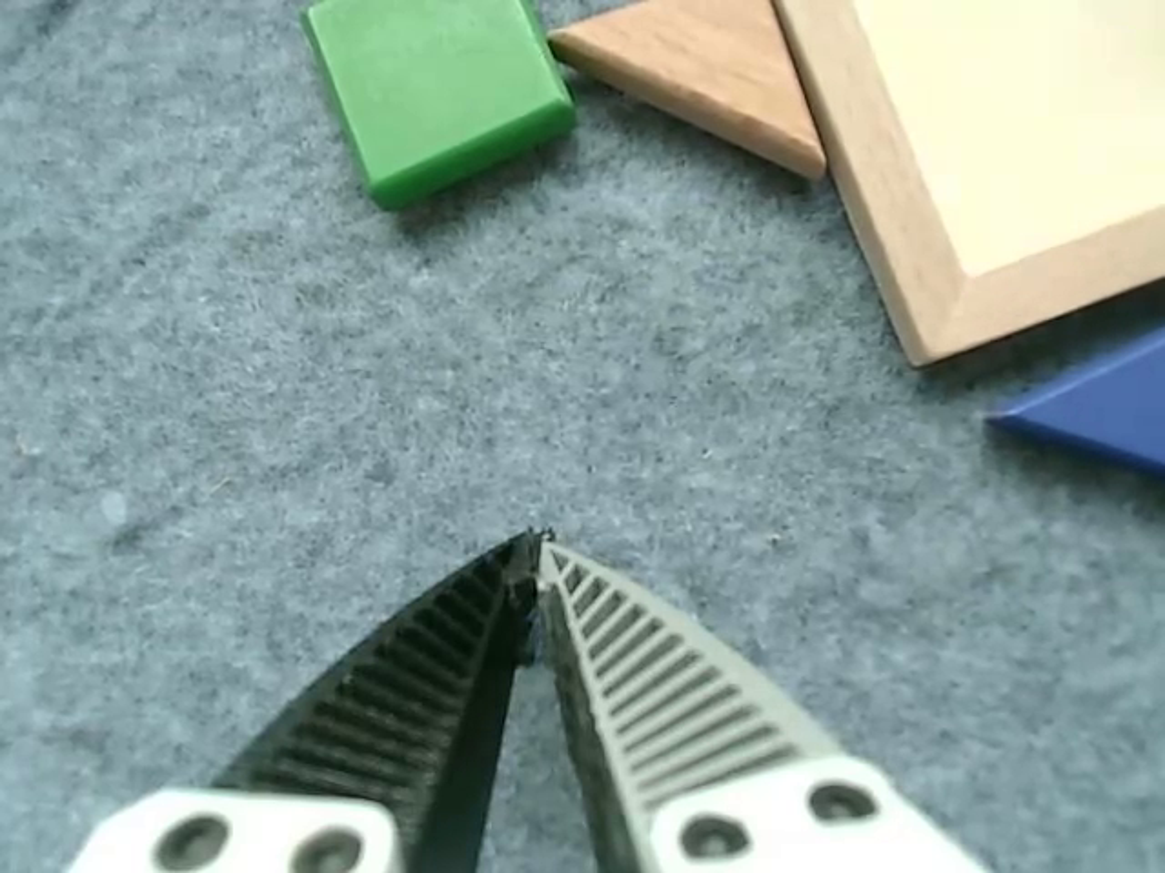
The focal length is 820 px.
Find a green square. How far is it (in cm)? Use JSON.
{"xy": [446, 86], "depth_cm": 13.0}
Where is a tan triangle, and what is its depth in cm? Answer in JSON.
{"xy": [710, 62], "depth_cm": 12.6}
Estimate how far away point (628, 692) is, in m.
0.092
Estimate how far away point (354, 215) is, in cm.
14.1
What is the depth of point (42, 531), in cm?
14.4
